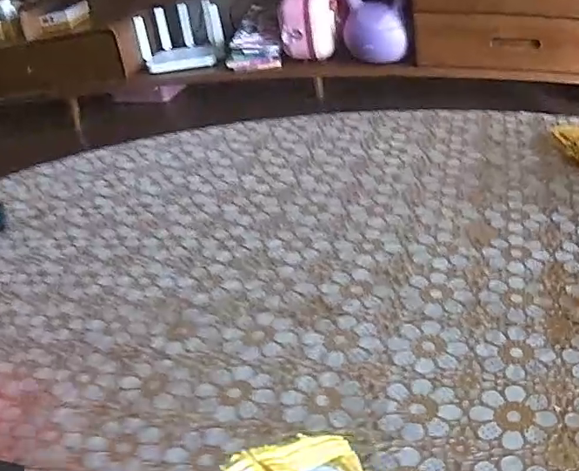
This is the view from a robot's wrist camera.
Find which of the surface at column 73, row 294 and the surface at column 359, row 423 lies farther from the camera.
That would be the surface at column 73, row 294.
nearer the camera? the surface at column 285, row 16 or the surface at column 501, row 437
The surface at column 501, row 437 is nearer the lens.
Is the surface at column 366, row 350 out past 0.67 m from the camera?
No
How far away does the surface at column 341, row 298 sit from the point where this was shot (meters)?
Estimated at 0.40 m.
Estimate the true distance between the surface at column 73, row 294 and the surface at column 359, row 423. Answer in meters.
Straight line: 0.24 m.
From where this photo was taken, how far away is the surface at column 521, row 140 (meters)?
I'd estimate 0.54 m.
